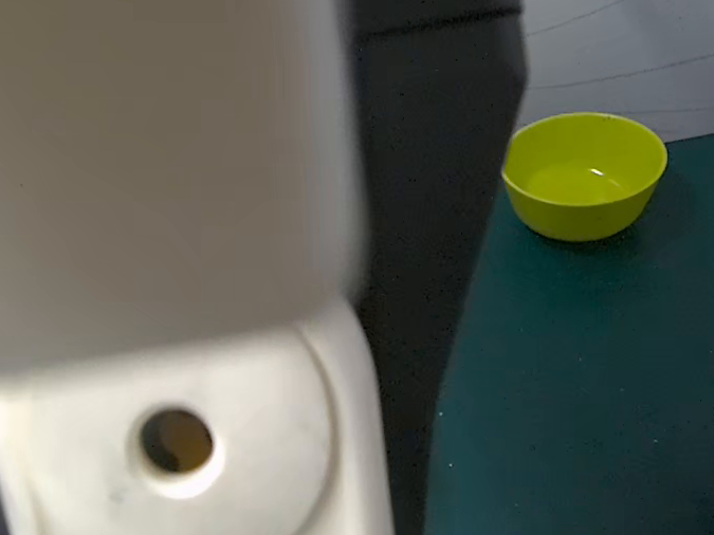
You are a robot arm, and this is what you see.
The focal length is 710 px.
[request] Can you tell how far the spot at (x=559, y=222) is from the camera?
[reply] 21.9 in
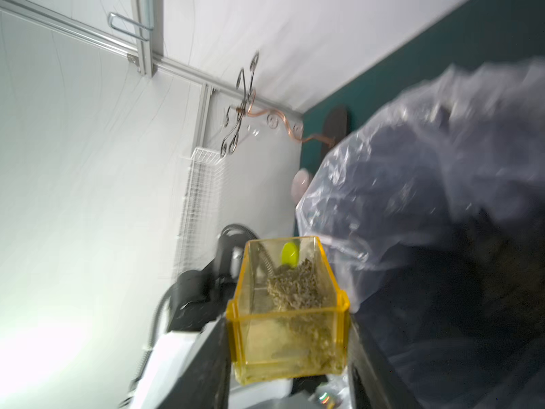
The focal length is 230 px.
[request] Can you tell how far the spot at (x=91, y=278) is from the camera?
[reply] 25.5 in
